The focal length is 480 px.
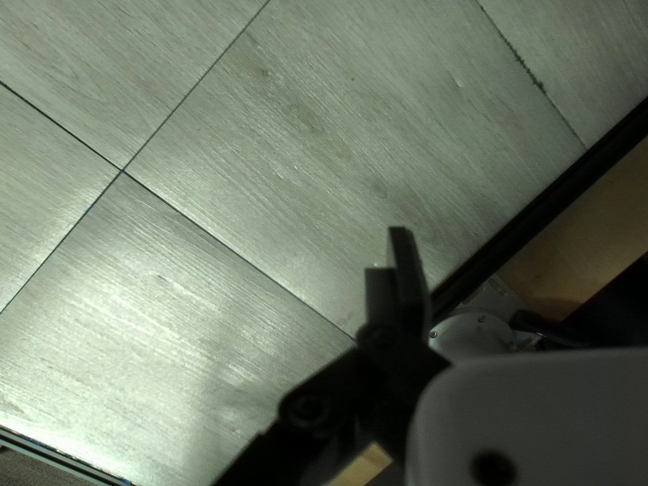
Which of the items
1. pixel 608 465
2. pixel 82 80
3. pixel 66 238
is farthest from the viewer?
pixel 66 238

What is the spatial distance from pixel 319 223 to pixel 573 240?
27.9cm

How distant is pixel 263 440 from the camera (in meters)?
0.096

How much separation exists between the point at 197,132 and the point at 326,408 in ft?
1.179

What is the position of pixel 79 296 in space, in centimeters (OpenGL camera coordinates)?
(-22.9, -5.0, -47.1)

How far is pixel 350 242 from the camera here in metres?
0.478

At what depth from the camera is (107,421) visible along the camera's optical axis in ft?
1.771

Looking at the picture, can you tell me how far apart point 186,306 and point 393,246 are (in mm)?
391

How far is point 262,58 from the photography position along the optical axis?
395mm

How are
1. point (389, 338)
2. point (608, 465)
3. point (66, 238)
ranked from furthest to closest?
point (66, 238) > point (389, 338) > point (608, 465)

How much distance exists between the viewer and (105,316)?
0.482 metres

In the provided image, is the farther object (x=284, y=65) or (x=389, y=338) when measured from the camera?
(x=284, y=65)

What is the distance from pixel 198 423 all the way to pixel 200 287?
0.583 ft

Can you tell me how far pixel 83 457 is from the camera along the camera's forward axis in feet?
1.832

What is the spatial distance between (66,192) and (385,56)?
0.963ft

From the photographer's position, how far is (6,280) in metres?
0.454

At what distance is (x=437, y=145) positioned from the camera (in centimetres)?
44.5

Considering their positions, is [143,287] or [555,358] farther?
[143,287]

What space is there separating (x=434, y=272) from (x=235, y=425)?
0.289m

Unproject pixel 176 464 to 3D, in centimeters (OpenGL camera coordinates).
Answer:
(-17.1, -25.9, -58.0)

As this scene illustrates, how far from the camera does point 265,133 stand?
42.3 cm

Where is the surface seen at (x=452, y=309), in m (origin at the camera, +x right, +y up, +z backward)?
(0.142, -0.073, -0.525)

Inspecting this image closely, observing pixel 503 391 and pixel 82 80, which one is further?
pixel 82 80
